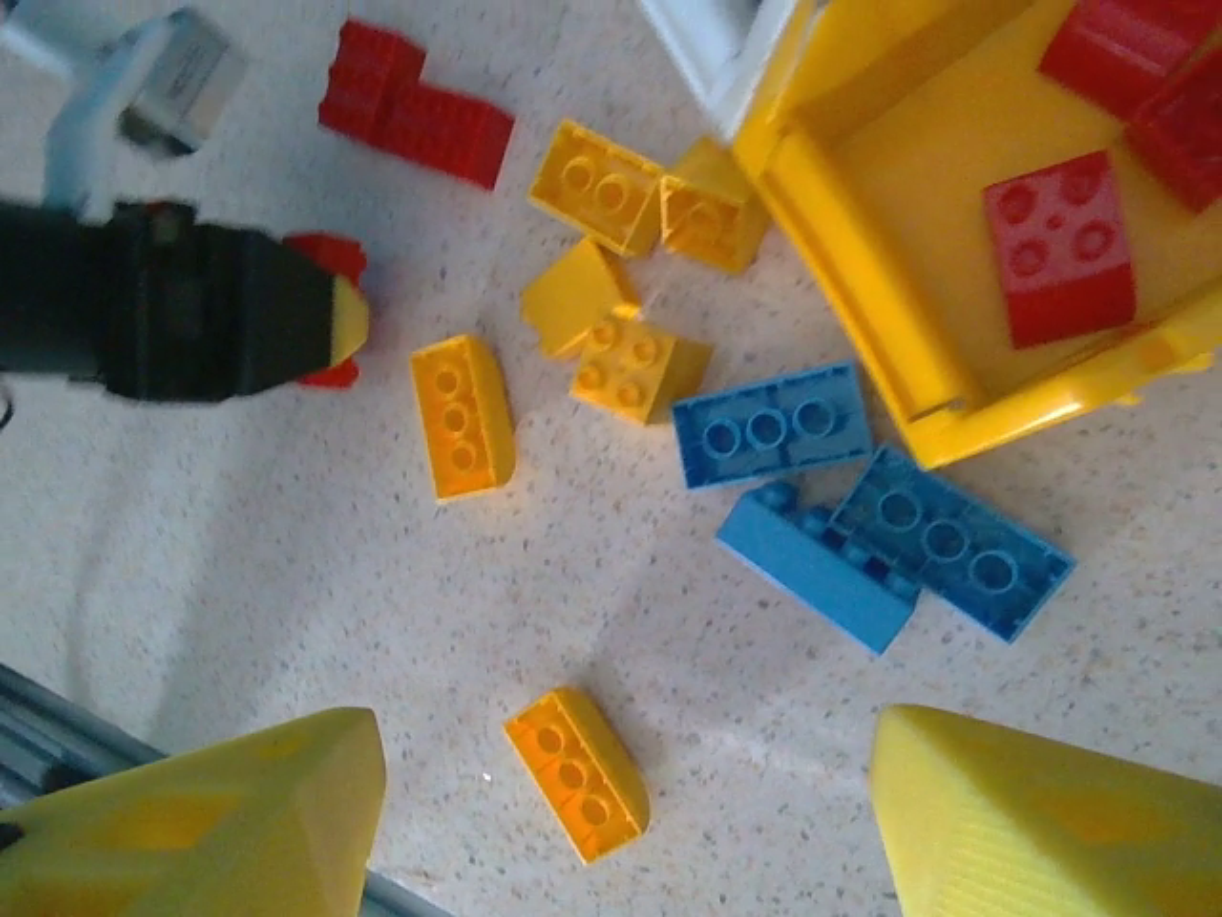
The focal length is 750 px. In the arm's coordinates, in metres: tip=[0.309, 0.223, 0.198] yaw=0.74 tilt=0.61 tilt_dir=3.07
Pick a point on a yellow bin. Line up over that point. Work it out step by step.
Yellow bin: pixel (850, 251)
Spot straight below the gripper: (841, 563)
Gap right in the image ≈ 0.005 m
Gap up in the image ≈ 0.093 m
Image right, in the arm's axes = (cos(yaw), sin(yaw)) = (cos(0.74), sin(0.74)) = (0.738, 0.674)
Image up, in the arm's axes = (-sin(yaw), cos(yaw)) = (-0.674, 0.738)
Move = gap right * image right + gap up * image up = 0.005 * (0.738, 0.674) + 0.093 * (-0.674, 0.738) = (-0.059, 0.072) m
New position = tip + move = (0.309, 0.223) + (-0.059, 0.072) = (0.250, 0.295) m
Distance to move = sqrt((-0.059)^2 + 0.072^2) = 0.093 m
Lined up before moving (within 0.02 m)? 0.093 >= 0.02, so no
